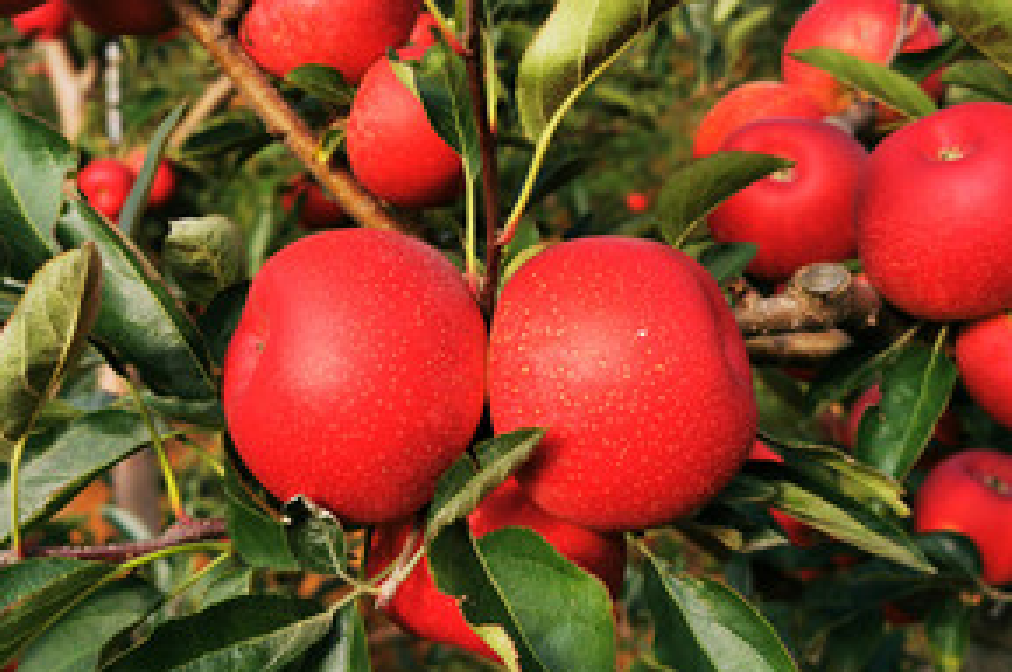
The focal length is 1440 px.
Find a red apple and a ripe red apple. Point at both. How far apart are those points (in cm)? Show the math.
Red apple: pixel (621, 383), depth ≈ 39.5 cm
Ripe red apple: pixel (355, 372), depth ≈ 38.9 cm
Difference across the image ≈ 7.2 cm
Depth difference = 39.5 − 38.9 = 0.6 cm
Total distance = √(difference across the image² + depth difference²) = √(7.2² + 0.6²) = 7.2 cm
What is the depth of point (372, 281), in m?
0.399
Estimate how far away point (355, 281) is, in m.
0.399
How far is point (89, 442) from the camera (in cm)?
46.1
